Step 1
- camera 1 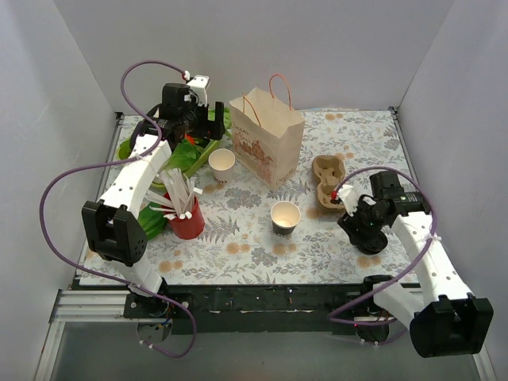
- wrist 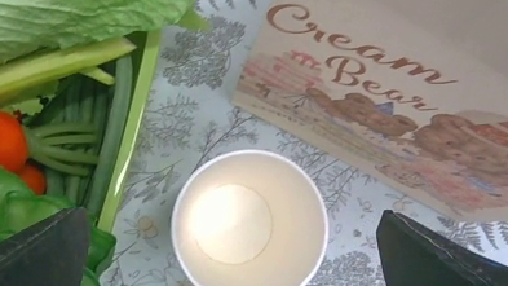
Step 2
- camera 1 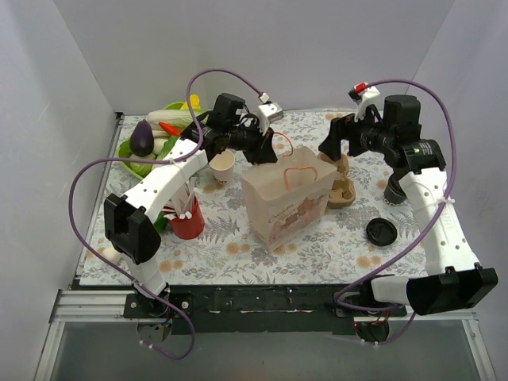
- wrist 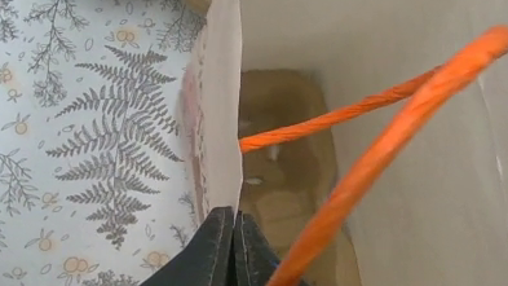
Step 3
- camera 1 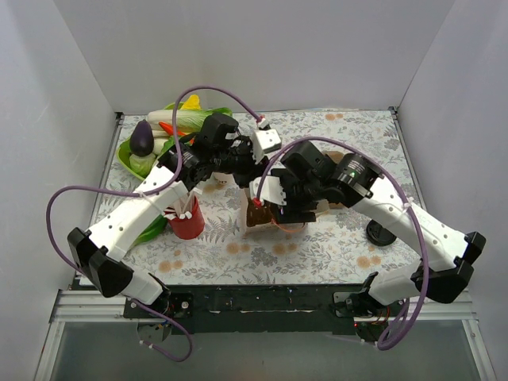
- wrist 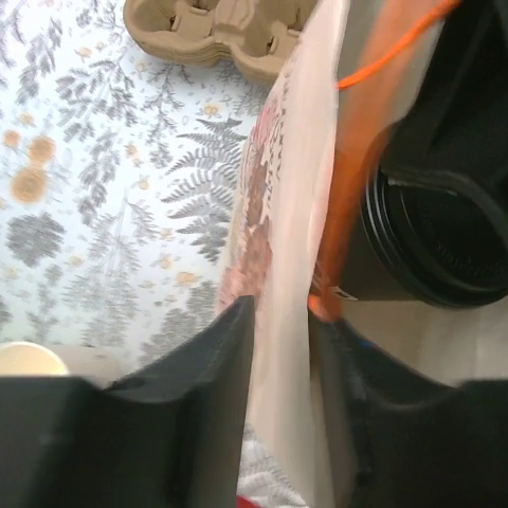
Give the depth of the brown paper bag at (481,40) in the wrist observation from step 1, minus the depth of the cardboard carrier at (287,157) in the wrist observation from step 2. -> -20.1 cm
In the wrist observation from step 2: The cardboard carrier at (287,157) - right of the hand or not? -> yes
